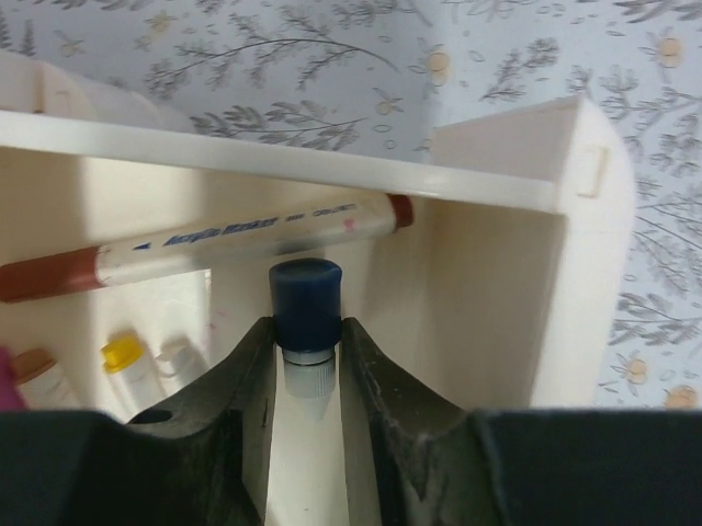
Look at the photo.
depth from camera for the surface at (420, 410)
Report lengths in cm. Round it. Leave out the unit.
8

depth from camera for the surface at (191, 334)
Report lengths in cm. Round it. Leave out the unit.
15

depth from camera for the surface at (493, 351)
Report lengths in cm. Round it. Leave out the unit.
12

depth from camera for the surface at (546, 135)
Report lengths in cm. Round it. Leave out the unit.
10

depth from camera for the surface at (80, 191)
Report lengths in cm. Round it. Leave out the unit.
13

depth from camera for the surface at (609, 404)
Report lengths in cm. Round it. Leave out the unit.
34

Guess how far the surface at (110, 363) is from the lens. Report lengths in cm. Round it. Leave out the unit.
14

